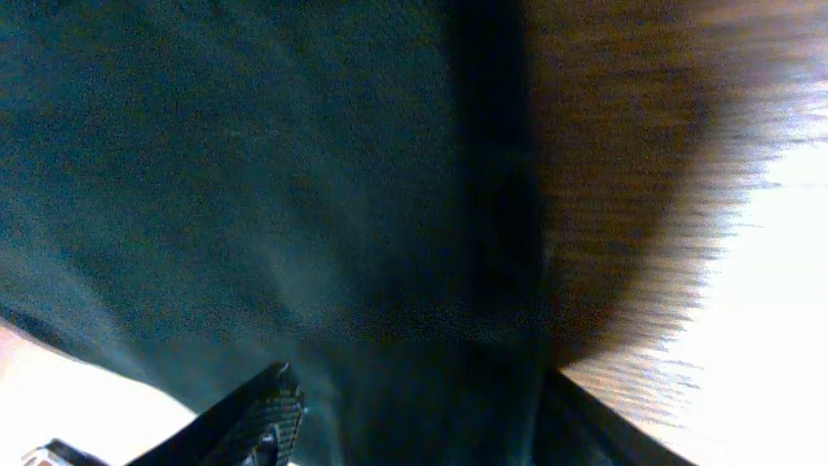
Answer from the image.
the black fabric seen at (x=268, y=194) left/right of gripper:
Left.
gripper advance to level with the black fabric seen at (x=268, y=194):
0.9 in.
wrist image vertical delta from the gripper axis to the black fabric seen at (x=268, y=194):
Up by 1.5 in.
